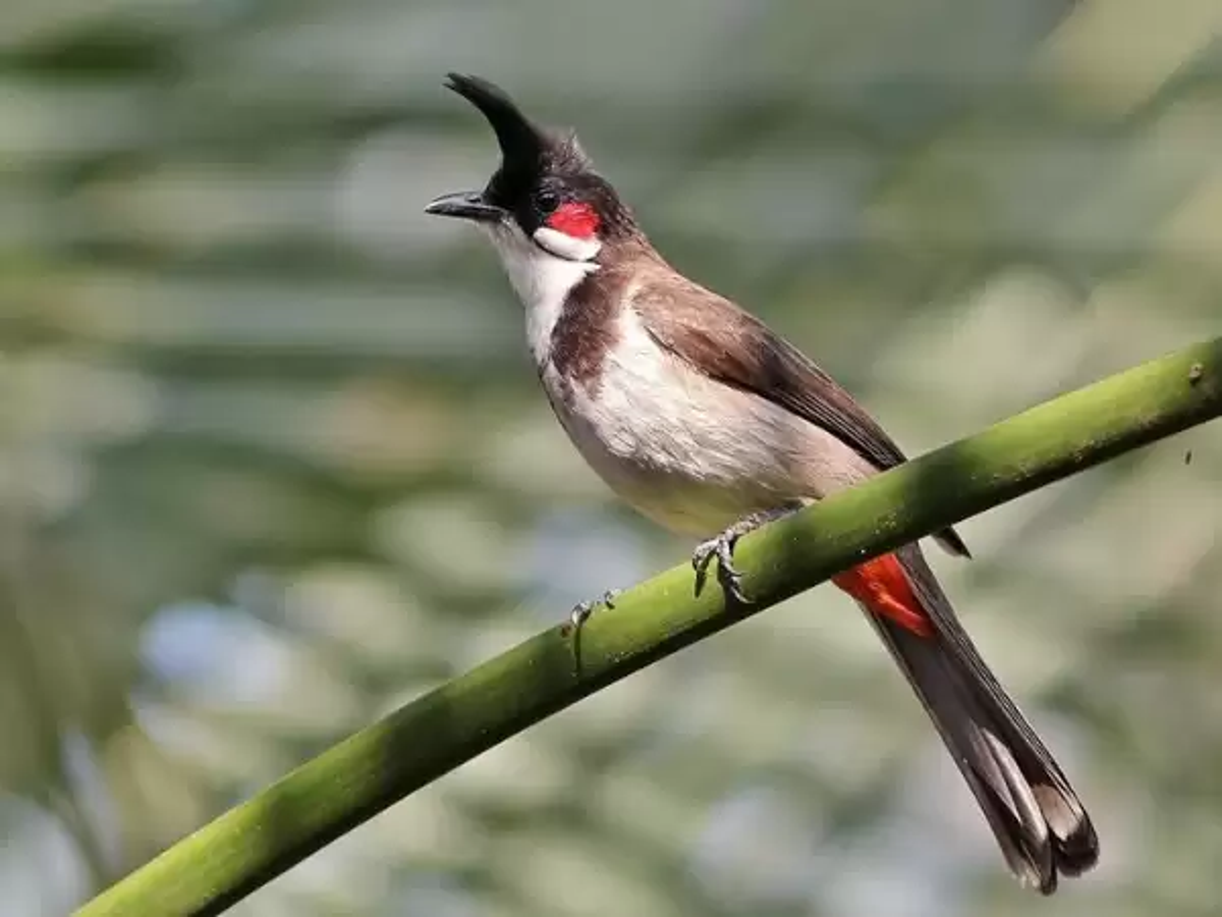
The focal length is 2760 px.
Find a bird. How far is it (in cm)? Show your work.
Pixel: (738, 447)
Edge pixels: (451, 74), (1092, 862)
Apparent size = √((1092 - 451)² + (862 - 74)²) = 1016 px
Real size ≈ 19.5 cm
Distance from the camera = focal length × real size / apparent size = 2760 × 19.5 / 1016 = 53.0 cm
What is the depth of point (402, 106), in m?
0.382
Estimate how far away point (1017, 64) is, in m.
0.373
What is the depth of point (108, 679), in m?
0.365
